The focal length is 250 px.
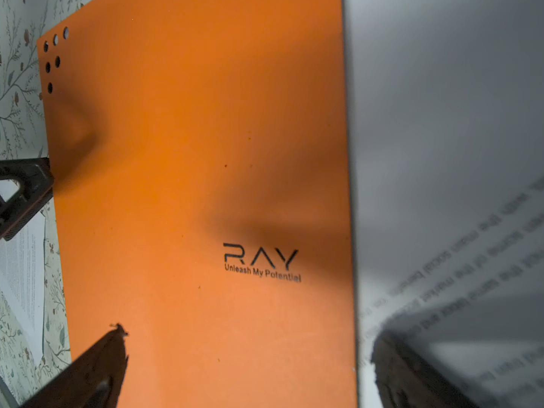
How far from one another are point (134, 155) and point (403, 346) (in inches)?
6.21

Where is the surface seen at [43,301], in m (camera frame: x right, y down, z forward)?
(-0.285, 0.114, 0.294)

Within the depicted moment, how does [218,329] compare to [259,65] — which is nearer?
[259,65]

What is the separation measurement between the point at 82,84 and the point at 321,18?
0.557ft

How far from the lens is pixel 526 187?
0.07m

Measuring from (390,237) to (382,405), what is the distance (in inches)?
2.31

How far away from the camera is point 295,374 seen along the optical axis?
11.6cm

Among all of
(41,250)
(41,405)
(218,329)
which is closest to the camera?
(41,405)

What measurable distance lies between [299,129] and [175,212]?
0.08 m

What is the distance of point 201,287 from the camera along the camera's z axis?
13.6 cm

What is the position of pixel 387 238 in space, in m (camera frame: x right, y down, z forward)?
(0.040, 0.011, 0.093)

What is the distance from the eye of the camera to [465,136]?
0.08 metres

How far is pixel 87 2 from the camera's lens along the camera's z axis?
17.5 centimetres

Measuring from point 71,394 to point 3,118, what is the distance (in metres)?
0.43

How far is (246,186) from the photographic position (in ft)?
0.38

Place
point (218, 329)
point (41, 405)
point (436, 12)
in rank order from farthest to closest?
point (218, 329), point (436, 12), point (41, 405)

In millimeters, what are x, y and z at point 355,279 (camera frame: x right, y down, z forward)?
(31, 27, 100)

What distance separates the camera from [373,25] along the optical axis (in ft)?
0.29

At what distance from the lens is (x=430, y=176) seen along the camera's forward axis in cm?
8.5

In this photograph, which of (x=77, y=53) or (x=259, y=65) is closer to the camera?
(x=259, y=65)

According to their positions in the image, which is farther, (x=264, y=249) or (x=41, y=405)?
(x=264, y=249)

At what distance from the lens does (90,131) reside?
0.17 meters
